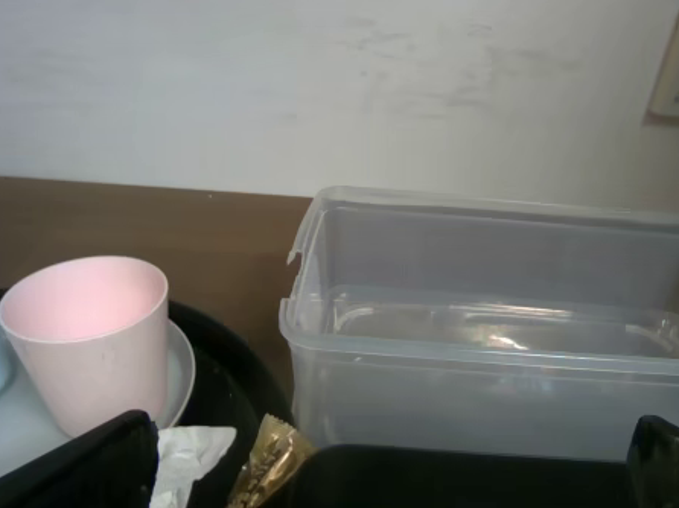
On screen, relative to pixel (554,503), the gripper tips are higher.
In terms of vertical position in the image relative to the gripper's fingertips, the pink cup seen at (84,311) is further up.
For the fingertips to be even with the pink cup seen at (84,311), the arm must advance 183 mm.
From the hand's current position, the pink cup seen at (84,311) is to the left.
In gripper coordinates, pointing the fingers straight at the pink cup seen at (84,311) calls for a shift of 186 mm left and 81 mm down.
